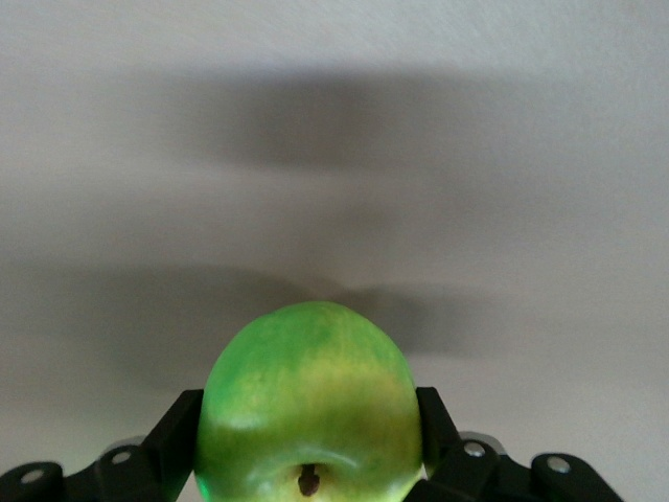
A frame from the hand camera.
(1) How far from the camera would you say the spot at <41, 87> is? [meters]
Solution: around 0.156 meters
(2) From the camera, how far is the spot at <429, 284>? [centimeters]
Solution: around 18.0 centimeters
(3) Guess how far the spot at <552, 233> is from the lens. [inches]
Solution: around 6.5 inches
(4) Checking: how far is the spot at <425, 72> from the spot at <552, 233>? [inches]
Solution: around 3.3 inches
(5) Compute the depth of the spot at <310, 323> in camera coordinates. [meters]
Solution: around 0.141 meters
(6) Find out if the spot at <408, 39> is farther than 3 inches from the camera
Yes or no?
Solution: yes
